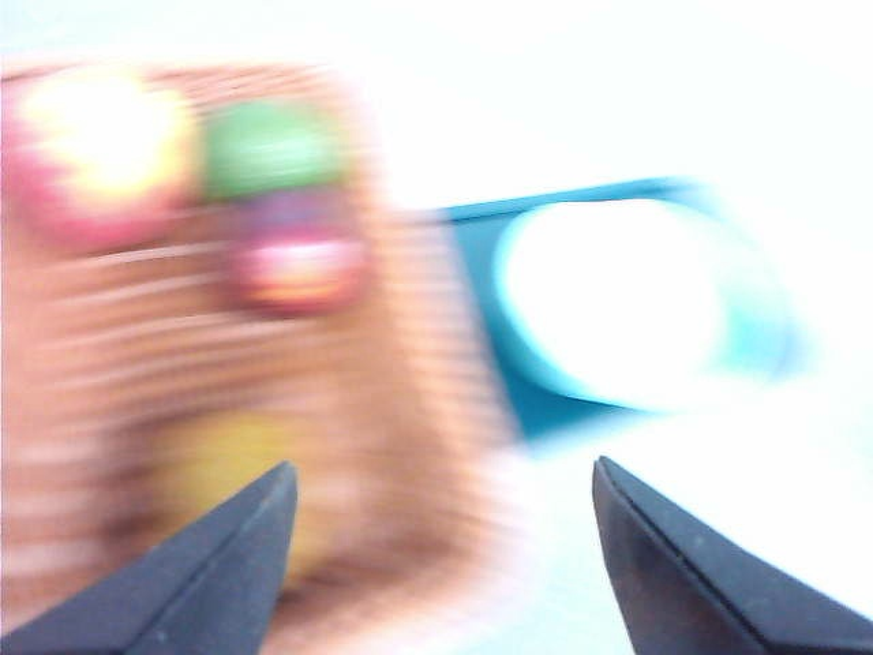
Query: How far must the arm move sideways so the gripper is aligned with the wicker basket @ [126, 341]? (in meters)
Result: Left 0.151 m.
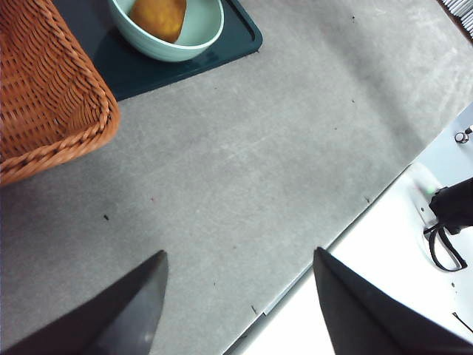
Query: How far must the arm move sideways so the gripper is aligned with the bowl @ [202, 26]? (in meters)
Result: Left 0.046 m.
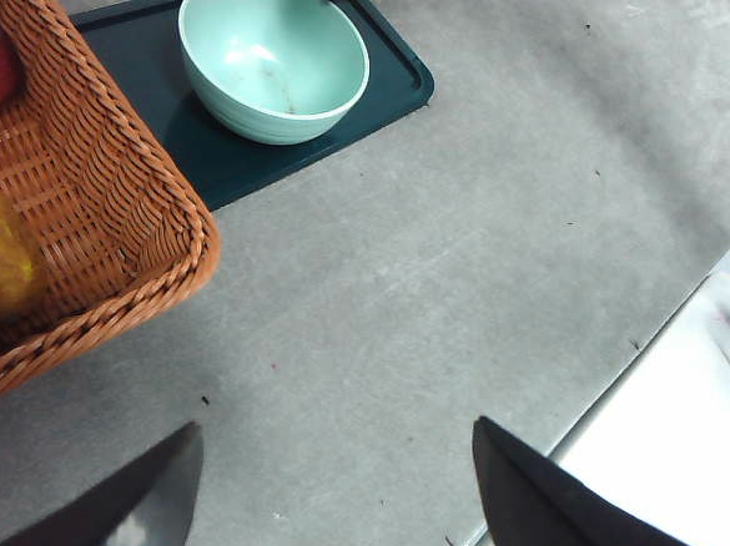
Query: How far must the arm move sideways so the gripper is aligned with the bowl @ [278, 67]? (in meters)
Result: Left 0.046 m.
